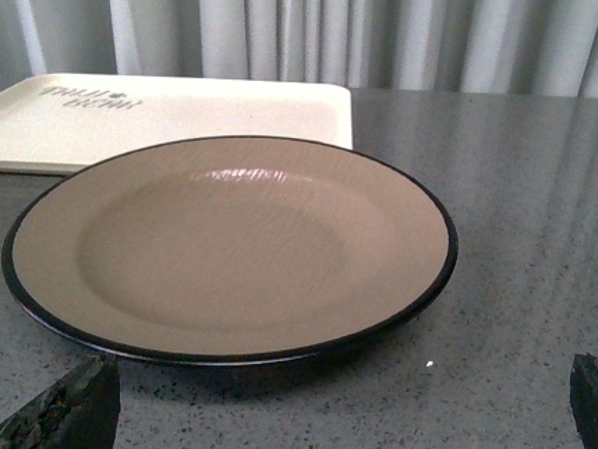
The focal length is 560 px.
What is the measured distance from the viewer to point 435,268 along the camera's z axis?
25.4cm

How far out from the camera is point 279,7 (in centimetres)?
67.9

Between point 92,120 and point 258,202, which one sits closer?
point 258,202

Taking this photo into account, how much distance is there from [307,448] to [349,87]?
22.78 inches

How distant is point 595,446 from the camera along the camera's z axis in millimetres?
91

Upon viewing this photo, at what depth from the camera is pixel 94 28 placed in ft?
2.386

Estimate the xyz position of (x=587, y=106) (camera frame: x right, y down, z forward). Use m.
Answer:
(0.349, -0.143, 0.680)

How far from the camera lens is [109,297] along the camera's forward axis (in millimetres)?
272

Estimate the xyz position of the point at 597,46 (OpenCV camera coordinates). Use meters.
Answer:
(0.364, -0.217, 0.688)

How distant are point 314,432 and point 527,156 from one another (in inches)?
15.50

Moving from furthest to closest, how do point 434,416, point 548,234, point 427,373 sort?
point 548,234, point 427,373, point 434,416

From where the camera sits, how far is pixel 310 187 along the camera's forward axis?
36.2 centimetres

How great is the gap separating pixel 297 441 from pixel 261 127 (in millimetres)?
393

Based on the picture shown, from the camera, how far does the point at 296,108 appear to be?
62.4cm

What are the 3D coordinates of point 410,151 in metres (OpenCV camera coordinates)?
(0.105, -0.069, 0.531)

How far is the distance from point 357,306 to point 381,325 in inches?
1.00

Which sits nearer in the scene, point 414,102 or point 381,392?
point 381,392

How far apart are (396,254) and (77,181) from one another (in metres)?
0.190

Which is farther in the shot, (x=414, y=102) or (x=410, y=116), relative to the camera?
(x=414, y=102)

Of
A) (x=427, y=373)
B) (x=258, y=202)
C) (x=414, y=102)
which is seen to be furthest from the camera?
(x=414, y=102)

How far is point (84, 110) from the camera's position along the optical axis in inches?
23.76

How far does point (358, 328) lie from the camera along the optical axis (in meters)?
0.216

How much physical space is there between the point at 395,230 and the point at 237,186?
11.7 centimetres
